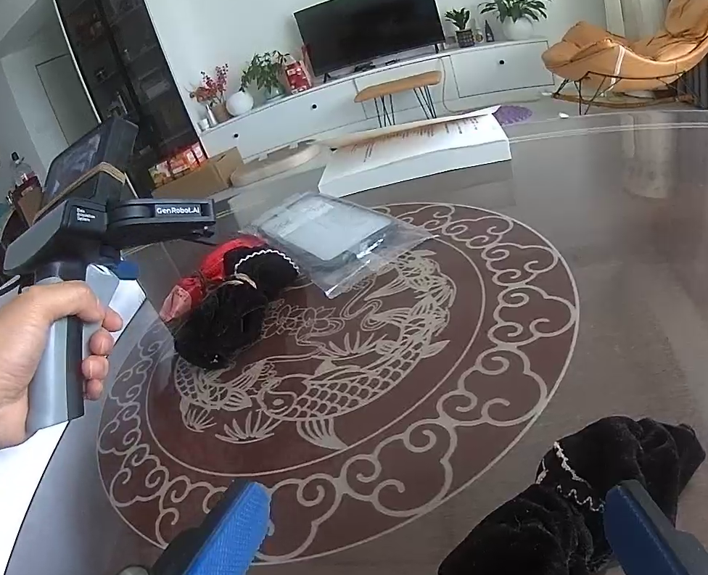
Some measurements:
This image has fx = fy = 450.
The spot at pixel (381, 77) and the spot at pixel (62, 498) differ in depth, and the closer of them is the spot at pixel (62, 498).
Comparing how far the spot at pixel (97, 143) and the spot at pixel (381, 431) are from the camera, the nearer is the spot at pixel (381, 431).
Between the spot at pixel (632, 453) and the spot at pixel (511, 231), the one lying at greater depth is the spot at pixel (511, 231).
